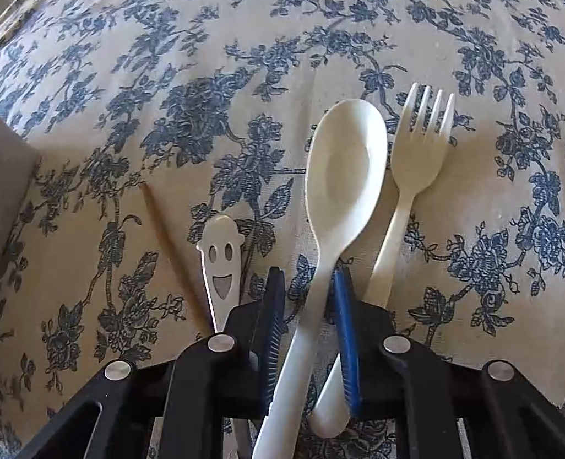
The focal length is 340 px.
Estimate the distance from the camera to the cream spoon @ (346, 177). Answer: About 135 mm.
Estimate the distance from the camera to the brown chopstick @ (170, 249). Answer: About 147 mm.
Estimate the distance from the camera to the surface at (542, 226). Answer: About 121 mm.
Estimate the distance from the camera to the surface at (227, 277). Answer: About 137 mm.
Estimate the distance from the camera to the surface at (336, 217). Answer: About 134 mm.
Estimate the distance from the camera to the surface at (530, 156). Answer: About 133 mm.
